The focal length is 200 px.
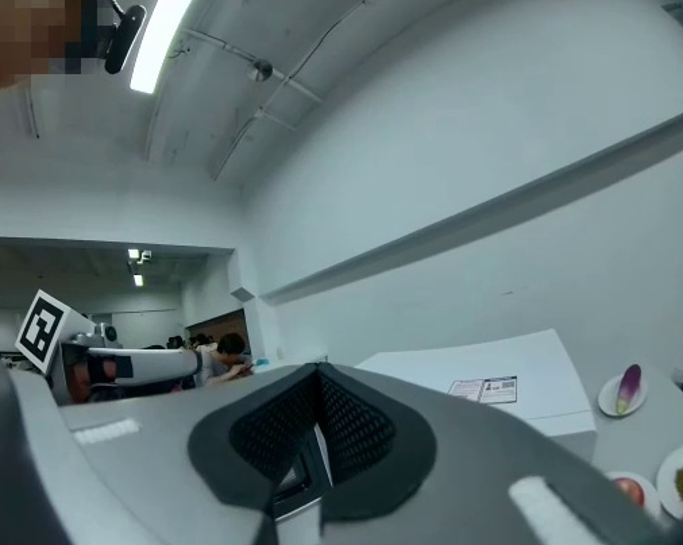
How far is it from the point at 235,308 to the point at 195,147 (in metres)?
2.25

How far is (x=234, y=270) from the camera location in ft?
7.62

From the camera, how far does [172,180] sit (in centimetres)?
180.8

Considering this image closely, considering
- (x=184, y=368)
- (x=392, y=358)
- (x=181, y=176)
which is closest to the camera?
(x=184, y=368)

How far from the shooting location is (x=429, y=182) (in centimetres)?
107.8

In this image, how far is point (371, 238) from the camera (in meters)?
1.34

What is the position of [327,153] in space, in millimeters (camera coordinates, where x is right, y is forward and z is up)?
(-110, 1570, 1014)

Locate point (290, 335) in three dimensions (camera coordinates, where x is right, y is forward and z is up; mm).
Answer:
(-549, 2142, -692)

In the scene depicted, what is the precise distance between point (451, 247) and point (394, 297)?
19.61 inches

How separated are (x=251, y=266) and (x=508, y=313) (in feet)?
8.12

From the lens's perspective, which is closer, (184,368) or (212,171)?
(184,368)

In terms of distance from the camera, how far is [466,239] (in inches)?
43.07

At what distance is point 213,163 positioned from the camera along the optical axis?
2170 millimetres

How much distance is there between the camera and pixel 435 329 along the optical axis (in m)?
1.22

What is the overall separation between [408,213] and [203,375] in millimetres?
1811

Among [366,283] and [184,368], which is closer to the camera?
[184,368]

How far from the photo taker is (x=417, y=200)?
113.3 cm

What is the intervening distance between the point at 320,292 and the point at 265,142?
177.5 centimetres

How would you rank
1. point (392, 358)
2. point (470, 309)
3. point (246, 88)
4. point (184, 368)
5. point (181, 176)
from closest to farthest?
point (184, 368)
point (392, 358)
point (470, 309)
point (246, 88)
point (181, 176)

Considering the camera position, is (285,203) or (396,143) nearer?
(396,143)

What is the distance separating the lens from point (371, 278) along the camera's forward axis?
4.949ft

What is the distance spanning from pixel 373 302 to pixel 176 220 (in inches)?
86.74

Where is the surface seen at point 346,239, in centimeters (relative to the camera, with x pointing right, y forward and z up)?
(3.6, 148.1, 24.3)
